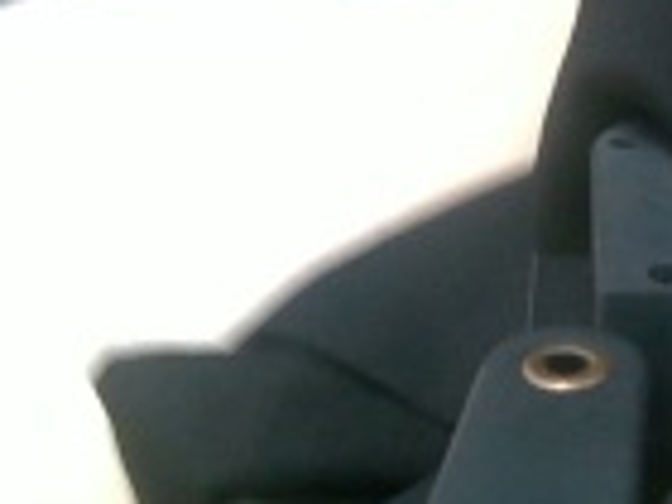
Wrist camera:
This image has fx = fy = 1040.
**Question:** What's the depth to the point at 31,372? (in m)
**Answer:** 0.337 meters

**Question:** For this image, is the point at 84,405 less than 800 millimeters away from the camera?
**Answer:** yes

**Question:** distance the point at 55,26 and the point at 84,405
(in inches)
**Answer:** 8.5 inches

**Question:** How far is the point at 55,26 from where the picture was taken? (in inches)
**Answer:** 19.0 inches

